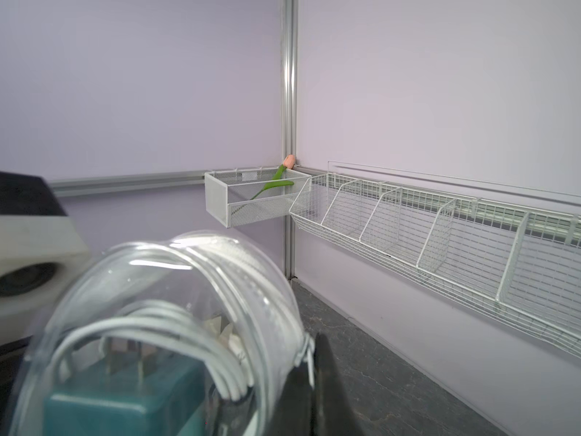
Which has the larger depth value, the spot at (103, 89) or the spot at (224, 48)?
the spot at (224, 48)
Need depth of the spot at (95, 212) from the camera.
22.3 inches
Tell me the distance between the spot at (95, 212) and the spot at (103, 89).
9.5 inches
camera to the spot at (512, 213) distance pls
14.9 inches
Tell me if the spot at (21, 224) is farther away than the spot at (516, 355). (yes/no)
no
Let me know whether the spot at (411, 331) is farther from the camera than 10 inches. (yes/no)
yes
